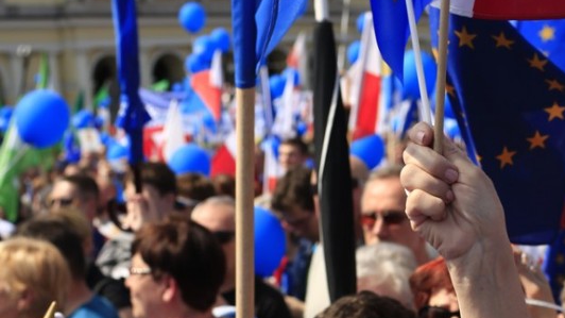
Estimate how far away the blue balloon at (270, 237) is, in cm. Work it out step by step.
Edge pixels: (267, 208), (268, 277)
Real size ≈ 32.3 cm
Size in the image = √((268 - 267)² + (277 - 208)²) = 69 px
Focal length ≈ 1220 px
Distance from the camera = focal length × real size / size in the image = 1220 × 32.3 / 69 = 571.1 cm
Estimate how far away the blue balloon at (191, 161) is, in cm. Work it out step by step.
Edge pixels: (167, 161), (211, 161)
Real size ≈ 33.5 cm
Size in the image = 211 - 167 = 44 px
Distance from the camera = focal length × real size / size in the image = 1220 × 33.5 / 44 = 928.9 cm
